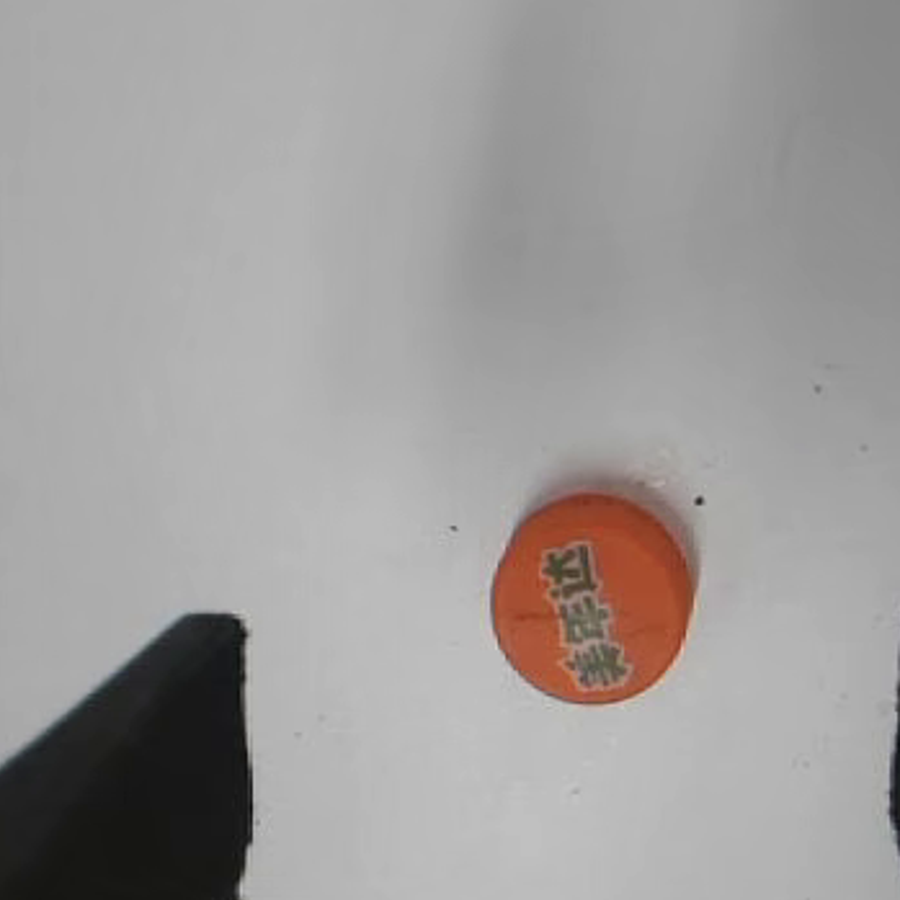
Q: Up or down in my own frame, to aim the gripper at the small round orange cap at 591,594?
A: down
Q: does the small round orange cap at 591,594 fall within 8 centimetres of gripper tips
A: yes
